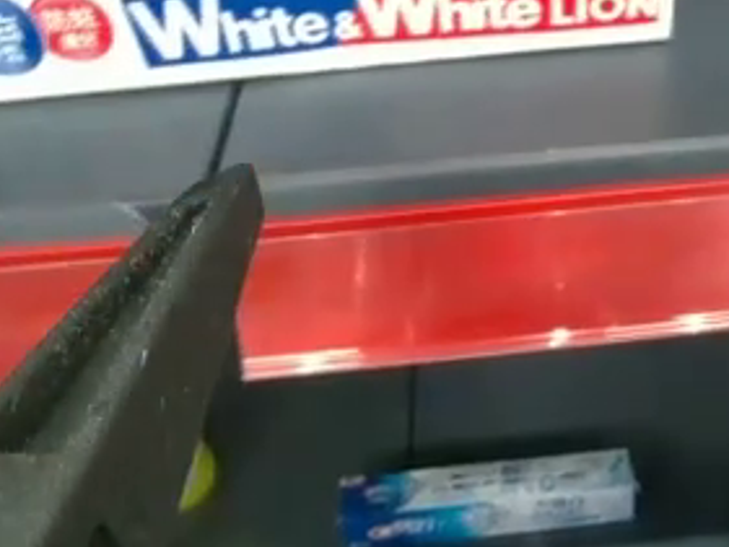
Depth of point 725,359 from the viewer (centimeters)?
Approx. 64.8 cm.
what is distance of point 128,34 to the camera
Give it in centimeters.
Approx. 24.4 cm.
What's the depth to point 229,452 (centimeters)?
Approx. 67.3 cm.
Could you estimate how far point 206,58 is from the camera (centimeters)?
Approx. 24.8 cm.
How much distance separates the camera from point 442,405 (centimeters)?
Approx. 66.5 cm.
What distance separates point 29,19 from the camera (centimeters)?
Approx. 24.3 cm.
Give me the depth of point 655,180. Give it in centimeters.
Approx. 19.7 cm.
